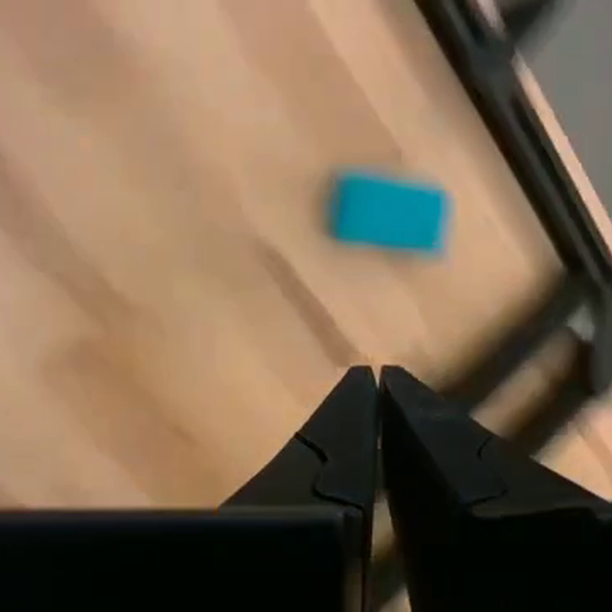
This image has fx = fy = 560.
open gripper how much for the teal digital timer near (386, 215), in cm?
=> The teal digital timer near (386, 215): about 3.9 cm.
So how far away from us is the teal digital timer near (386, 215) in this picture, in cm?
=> It's roughly 29.8 cm from the lens.
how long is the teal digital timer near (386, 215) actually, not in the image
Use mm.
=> 70 mm.
